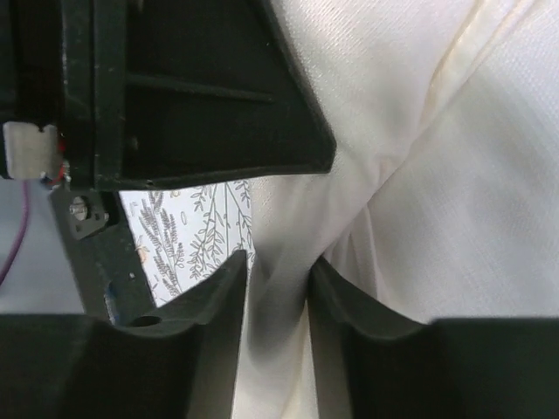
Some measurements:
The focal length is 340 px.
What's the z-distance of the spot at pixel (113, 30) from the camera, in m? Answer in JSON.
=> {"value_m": 0.061}
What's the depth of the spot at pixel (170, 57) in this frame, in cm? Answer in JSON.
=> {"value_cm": 8.2}
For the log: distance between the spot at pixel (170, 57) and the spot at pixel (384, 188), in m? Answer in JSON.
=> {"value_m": 0.087}
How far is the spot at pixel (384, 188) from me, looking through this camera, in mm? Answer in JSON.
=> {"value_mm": 132}
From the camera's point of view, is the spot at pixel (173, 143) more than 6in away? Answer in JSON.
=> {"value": false}
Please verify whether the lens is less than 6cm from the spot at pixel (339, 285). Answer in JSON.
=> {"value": false}
